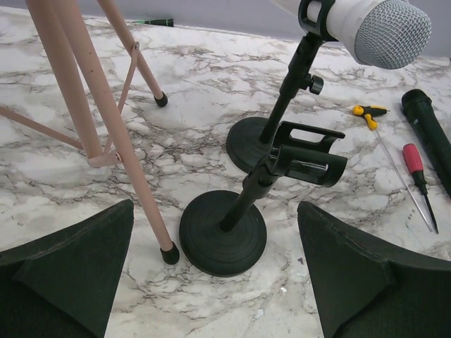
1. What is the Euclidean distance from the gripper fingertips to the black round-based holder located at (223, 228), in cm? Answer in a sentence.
The black round-based holder located at (223, 228) is located 19.1 cm from the end effector's fingertips.
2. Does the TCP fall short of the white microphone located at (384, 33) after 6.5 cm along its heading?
yes
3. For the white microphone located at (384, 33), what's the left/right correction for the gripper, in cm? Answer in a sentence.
Seen from the wrist camera, the white microphone located at (384, 33) is offset from the fingertips by 11.5 cm to the right.
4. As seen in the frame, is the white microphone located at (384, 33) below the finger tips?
No.
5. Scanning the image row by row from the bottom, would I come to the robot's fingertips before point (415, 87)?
Yes.
